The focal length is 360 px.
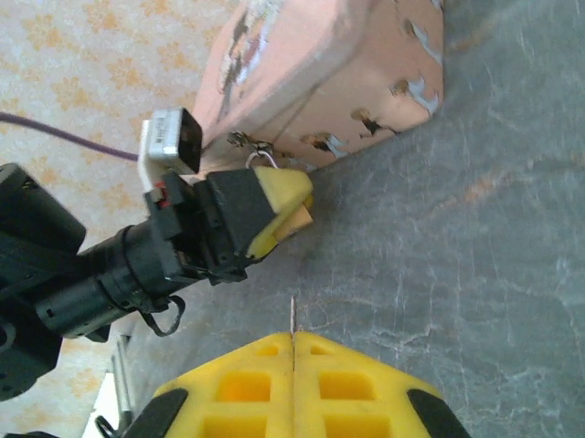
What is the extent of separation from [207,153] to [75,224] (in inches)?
4.32

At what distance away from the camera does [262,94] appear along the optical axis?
0.221 m

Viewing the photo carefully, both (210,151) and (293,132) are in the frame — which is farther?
(210,151)

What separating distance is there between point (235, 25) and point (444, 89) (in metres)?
0.226

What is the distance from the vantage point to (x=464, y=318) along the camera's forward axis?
6.42 inches

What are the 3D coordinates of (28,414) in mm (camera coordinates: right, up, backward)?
(-474, -353, -629)

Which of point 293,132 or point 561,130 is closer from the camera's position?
point 561,130

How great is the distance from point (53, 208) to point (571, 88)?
0.284 metres

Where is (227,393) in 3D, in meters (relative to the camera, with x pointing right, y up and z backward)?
(-0.014, -0.036, -0.072)

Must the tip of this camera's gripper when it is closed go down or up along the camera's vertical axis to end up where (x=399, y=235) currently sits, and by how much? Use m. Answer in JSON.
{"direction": "up", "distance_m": 0.024}

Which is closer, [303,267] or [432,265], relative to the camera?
[432,265]

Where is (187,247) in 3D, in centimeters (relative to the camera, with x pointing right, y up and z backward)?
(-6.8, -2.0, -22.5)

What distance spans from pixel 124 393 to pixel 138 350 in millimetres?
67

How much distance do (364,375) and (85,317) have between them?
230mm

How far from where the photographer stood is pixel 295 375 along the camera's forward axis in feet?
0.225

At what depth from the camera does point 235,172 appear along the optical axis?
0.237 meters

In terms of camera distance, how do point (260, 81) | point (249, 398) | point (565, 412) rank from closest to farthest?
1. point (249, 398)
2. point (565, 412)
3. point (260, 81)

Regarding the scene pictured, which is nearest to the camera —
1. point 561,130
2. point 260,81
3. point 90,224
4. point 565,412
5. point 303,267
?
point 565,412

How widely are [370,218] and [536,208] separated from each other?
0.322ft

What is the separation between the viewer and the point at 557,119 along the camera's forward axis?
157 mm

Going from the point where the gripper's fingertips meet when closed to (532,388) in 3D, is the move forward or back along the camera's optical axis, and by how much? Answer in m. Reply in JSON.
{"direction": "forward", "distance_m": 0.041}

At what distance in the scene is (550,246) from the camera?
0.144m

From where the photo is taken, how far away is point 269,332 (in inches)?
11.31

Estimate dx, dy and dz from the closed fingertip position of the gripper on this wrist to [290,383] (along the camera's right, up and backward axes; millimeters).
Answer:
(-1, 4, 27)

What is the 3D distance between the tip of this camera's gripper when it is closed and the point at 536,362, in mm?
103

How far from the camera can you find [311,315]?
251 mm

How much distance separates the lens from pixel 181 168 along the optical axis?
270 mm
